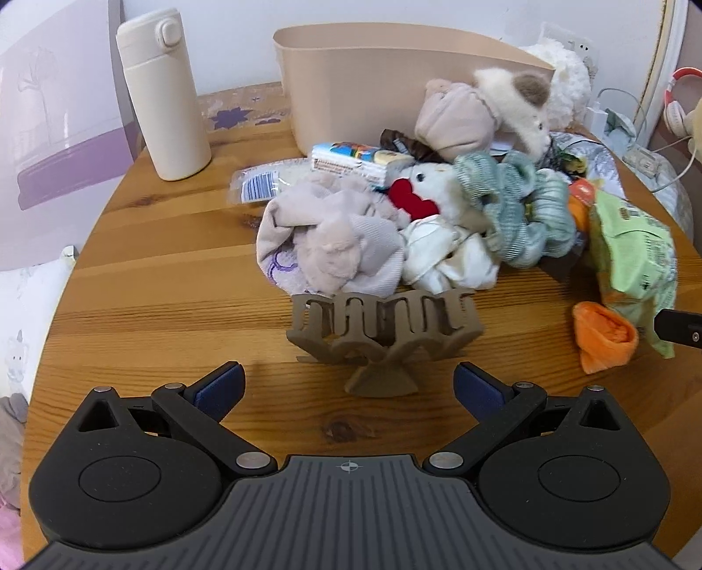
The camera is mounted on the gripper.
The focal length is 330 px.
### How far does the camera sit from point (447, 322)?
roughly 142 mm

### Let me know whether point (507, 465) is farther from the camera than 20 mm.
yes

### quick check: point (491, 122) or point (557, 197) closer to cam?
point (557, 197)

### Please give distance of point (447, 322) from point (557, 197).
roughly 117 mm

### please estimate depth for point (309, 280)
roughly 160 mm

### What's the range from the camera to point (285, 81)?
roughly 243 mm

